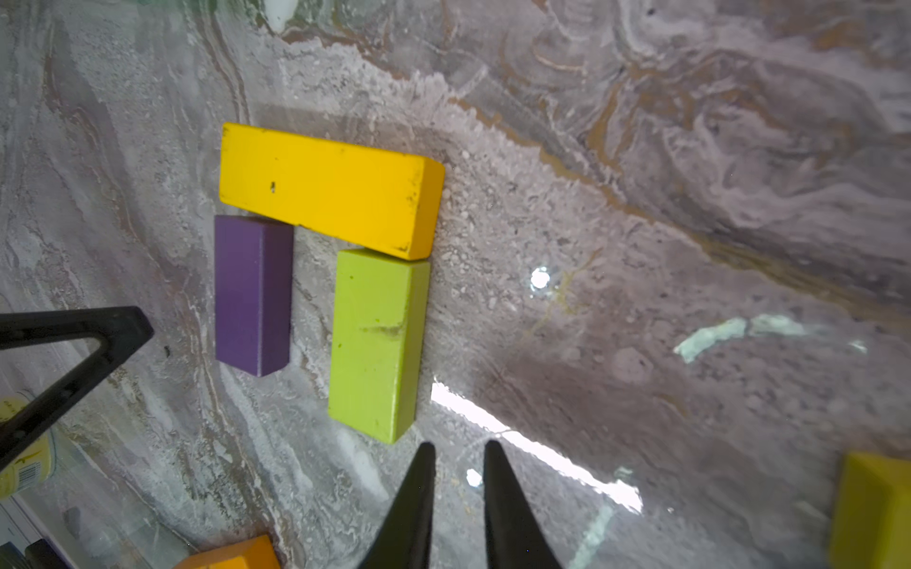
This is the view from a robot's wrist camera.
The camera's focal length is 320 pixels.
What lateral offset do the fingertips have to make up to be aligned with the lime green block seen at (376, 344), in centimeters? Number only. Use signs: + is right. -2.8
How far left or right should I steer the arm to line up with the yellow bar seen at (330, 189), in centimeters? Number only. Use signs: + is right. -4.4
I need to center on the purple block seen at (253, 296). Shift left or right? left
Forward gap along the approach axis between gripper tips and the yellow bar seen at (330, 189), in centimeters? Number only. 4.7
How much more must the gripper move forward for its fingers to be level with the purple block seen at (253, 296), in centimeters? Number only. 5.0
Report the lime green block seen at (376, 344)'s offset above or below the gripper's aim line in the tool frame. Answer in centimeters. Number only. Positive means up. 2.0
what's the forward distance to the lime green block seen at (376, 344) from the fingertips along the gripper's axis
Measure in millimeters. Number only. 25
